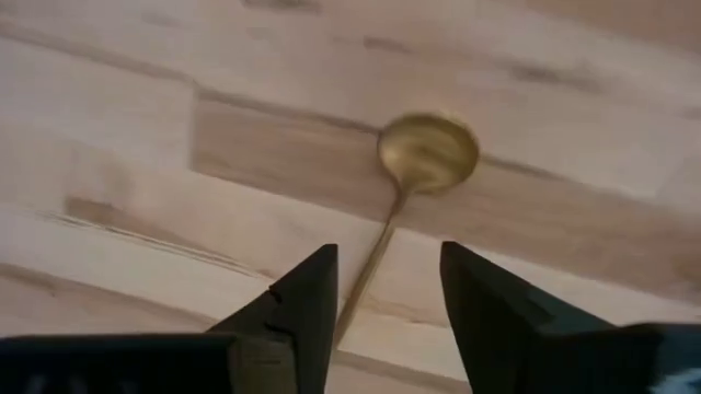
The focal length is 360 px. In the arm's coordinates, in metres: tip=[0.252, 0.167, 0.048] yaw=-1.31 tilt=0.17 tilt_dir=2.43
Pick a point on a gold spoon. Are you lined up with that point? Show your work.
Gold spoon: pixel (422, 164)
Spot straight below the gripper: (398, 185)
Gap right in the picture: about 0.010 m
Gap up in the picture: about 0.011 m
Picture right, in the arm's axes = (cos(yaw), sin(yaw)) = (cos(-1.31), sin(-1.31)) = (0.258, -0.966)
Picture up, in the arm's axes = (-sin(yaw), cos(yaw)) = (0.966, 0.258)
Move = gap right * picture right + gap up * picture up = 0.010 * (0.258, -0.966) + 0.011 * (0.966, 0.258) = (0.013, -0.007) m
Goal = tip + move = (0.252, 0.167) + (0.013, -0.007) = (0.265, 0.160) m
Length of the move = sqrt(0.013^2 + (-0.007)^2) = 0.015 m
Lined up (within 0.02 m)? 0.015 < 0.02, so yes
